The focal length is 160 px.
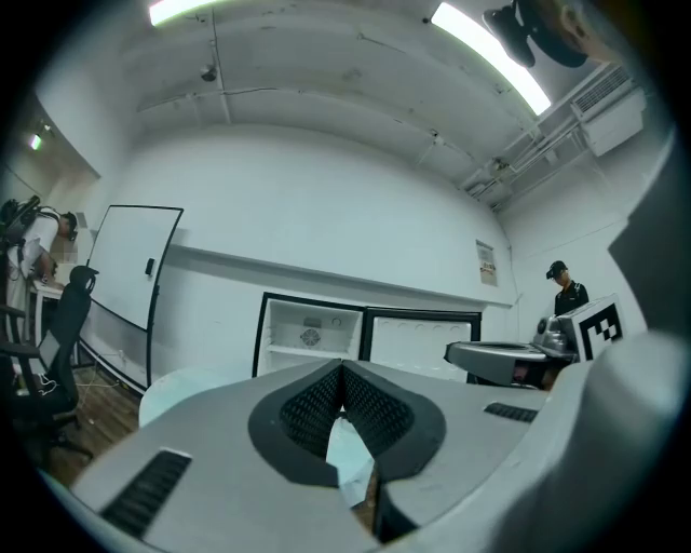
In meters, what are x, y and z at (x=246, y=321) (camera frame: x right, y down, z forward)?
(-0.736, 0.335, 1.073)

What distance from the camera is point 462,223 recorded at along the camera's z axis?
1.731 meters

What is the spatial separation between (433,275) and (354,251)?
0.781 m

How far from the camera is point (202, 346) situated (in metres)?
0.940

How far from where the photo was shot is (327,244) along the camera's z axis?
1222 mm

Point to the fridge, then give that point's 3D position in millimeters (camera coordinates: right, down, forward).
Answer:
(314, 337), at (-159, 309, 782)

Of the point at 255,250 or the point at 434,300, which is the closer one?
the point at 255,250

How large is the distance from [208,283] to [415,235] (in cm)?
183.6

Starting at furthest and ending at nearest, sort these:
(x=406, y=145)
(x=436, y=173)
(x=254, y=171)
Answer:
(x=436, y=173)
(x=406, y=145)
(x=254, y=171)

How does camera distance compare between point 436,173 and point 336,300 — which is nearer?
point 336,300

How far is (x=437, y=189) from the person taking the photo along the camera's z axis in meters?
1.756

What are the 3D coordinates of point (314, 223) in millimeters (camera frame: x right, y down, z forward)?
(-250, -419, 1236)

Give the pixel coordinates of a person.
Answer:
[567,287]

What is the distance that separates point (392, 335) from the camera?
0.558 meters

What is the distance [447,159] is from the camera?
1594 mm

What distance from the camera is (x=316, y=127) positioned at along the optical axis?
148.2cm

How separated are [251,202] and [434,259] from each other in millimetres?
1709

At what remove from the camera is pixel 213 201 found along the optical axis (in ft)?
3.514

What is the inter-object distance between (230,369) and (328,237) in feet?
3.737
